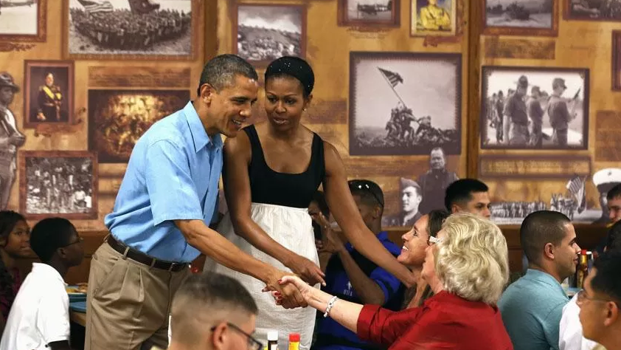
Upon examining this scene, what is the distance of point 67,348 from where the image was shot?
4.62 meters

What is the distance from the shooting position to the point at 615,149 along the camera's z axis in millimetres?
7514

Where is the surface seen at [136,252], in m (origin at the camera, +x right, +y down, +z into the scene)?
(-0.65, 0.29, 3.91)

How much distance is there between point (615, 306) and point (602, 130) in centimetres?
500

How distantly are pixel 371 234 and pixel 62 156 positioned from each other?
9.04ft

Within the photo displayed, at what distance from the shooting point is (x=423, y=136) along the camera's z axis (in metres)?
7.16

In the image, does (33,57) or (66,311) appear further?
(33,57)

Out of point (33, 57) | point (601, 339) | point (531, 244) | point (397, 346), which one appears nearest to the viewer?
point (601, 339)

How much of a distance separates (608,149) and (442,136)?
128cm

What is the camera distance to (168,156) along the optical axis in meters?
3.74

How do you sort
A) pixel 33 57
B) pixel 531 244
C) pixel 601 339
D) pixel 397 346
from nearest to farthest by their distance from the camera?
pixel 601 339 < pixel 397 346 < pixel 531 244 < pixel 33 57

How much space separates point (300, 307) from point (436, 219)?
631mm

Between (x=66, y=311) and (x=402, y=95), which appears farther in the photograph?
(x=402, y=95)

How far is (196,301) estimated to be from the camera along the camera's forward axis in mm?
2394

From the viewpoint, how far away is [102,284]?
3.95 meters

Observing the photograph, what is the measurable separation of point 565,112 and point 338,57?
5.65 ft

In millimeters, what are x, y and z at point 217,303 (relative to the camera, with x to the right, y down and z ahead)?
(-214, 295, 2401)

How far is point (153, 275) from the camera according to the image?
3.91 metres

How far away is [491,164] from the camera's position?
730 cm

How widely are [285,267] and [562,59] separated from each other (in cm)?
396

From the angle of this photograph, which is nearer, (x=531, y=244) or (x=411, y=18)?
(x=531, y=244)

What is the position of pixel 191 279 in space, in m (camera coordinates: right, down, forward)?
(-0.29, 0.25, 2.49)

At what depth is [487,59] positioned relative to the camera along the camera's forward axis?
728cm
